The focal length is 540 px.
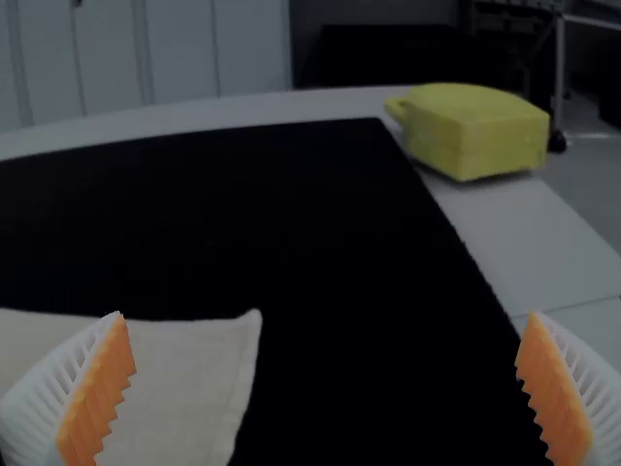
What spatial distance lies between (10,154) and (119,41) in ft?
8.61

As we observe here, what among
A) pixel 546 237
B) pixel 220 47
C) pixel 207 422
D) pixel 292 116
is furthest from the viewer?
pixel 220 47

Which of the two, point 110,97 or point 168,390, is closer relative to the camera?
point 168,390

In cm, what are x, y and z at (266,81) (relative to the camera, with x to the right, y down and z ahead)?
(-34.0, -107.2, 341.3)

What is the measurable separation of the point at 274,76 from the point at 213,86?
40.7cm

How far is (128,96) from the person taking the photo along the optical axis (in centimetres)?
334.0

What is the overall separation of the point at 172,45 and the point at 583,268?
3.24m

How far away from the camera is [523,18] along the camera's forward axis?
345.5cm

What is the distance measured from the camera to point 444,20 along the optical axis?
3.74 metres

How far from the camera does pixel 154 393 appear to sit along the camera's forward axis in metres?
0.35

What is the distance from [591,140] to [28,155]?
140.95 inches

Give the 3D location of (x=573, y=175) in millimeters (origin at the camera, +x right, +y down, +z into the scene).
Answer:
(1503, -398, 2795)

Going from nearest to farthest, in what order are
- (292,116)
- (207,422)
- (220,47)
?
(207,422) → (292,116) → (220,47)

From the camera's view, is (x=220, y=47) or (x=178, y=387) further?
(x=220, y=47)

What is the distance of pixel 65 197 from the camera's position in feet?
2.15

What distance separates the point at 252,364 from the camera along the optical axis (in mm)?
378

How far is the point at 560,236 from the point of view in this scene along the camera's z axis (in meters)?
0.56

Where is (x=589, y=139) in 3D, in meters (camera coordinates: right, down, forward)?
(1.922, -0.733, 3.271)

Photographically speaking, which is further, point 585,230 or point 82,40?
point 82,40

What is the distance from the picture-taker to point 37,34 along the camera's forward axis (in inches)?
116.57

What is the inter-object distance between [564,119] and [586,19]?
95.5 centimetres

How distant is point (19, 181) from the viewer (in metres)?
0.72

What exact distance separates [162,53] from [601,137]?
122.18 inches
